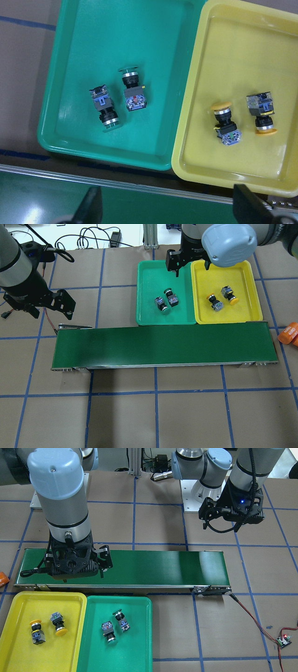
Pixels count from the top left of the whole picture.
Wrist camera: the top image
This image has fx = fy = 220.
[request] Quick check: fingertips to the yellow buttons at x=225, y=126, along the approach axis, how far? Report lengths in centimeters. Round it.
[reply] 23 cm
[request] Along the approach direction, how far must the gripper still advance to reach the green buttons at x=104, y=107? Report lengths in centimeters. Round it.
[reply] 21 cm
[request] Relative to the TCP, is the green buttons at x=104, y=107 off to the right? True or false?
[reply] false
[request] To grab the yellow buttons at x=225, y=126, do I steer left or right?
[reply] right
